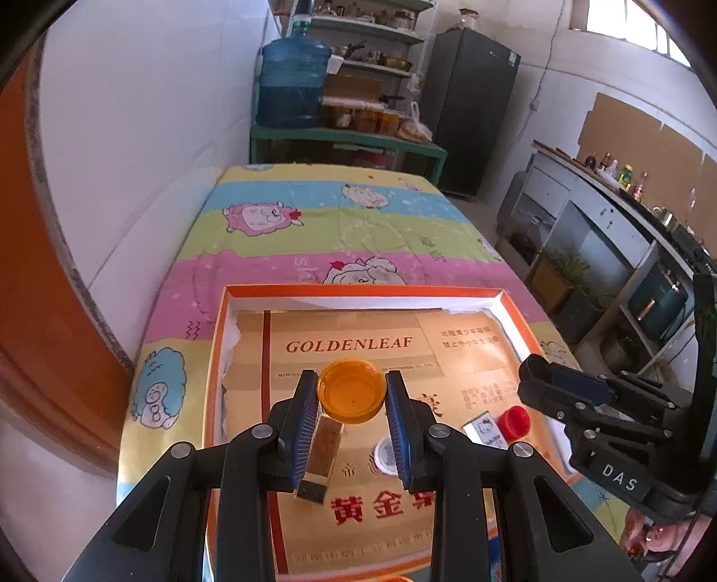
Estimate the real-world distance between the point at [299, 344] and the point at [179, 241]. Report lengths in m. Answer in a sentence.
A straight line from the point at [299, 344] to the point at [179, 241] would be 0.249 metres long.

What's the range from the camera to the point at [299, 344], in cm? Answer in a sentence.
The distance from the camera to the point at [299, 344] is 23.2 centimetres.

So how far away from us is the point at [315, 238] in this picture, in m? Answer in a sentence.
The distance from the camera to the point at [315, 238] is 0.356 metres.

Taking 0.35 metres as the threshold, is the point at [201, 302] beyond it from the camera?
no

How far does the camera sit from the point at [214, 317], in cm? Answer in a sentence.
In this image, the depth of the point at [214, 317] is roughly 23.9 centimetres.

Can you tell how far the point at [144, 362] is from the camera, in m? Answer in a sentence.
Relative to the camera, the point at [144, 362] sits at a depth of 0.190 metres.

